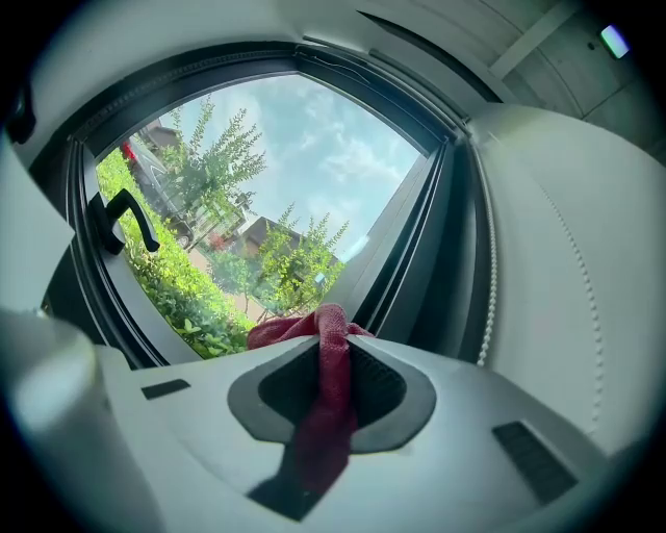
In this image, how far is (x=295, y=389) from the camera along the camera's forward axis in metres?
0.070

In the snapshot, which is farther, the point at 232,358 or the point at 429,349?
the point at 429,349

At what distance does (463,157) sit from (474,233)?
30.6cm

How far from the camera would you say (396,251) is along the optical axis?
17.8cm

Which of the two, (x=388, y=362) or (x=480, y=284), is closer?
(x=388, y=362)

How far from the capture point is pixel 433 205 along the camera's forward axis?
189 mm

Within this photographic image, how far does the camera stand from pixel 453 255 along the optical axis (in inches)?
5.81

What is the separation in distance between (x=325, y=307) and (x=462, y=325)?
0.110m

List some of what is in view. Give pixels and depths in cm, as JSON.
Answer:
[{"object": "cloth", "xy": [332, 406], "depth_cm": 7.6}]

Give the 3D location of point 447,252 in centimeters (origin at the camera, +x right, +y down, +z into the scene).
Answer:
(12.5, -1.1, 15.3)

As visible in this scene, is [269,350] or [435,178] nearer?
[269,350]

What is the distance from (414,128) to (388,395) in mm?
638

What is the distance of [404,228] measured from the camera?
0.196 m

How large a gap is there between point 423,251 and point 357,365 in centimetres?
12.8

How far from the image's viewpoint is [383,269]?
0.166 metres

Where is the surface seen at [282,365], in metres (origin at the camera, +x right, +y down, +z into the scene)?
(-0.025, 0.048, 0.064)

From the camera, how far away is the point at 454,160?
29.1 centimetres

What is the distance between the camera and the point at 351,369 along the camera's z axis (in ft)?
0.291
